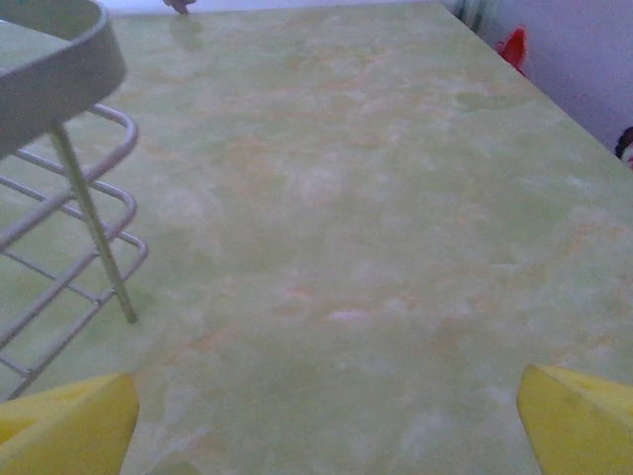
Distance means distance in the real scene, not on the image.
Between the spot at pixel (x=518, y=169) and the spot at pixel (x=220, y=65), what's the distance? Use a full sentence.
The spot at pixel (x=518, y=169) and the spot at pixel (x=220, y=65) sit about 24.0 centimetres from each other.
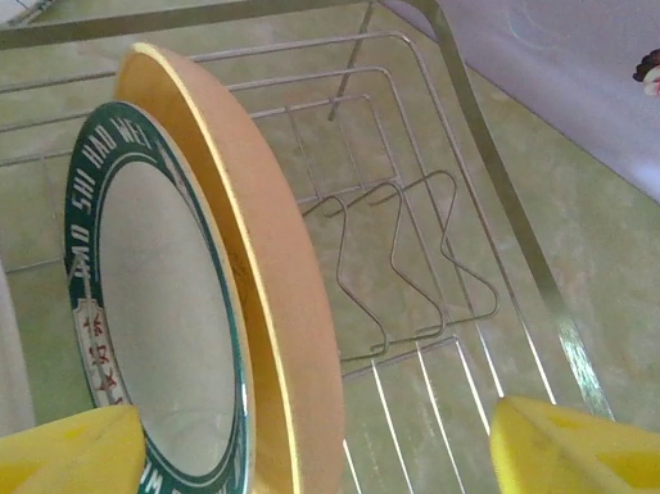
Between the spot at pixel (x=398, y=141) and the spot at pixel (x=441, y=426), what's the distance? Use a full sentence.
The spot at pixel (x=398, y=141) and the spot at pixel (x=441, y=426) sit about 19.7 centimetres from each other.
